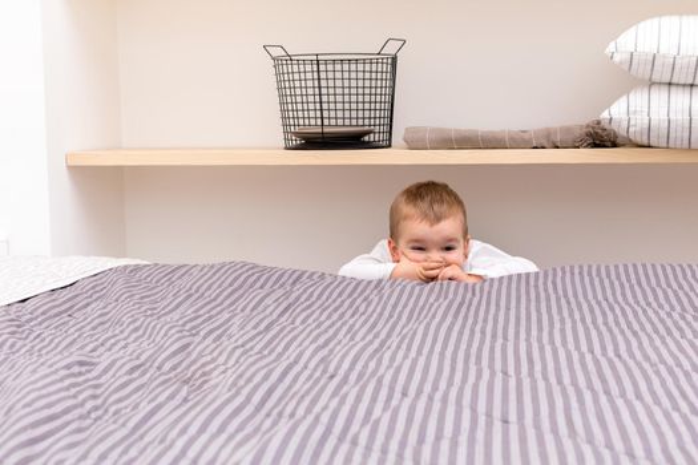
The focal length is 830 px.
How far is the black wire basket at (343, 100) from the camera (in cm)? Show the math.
Opposite edges: (263, 45), (405, 45)
Actual size ~ 34.5 cm
Apparent size = 405 - 263 = 142 px
Distance from the camera = focal length * actual size / apparent size = 830 * 34.5 / 142 = 201.7 cm
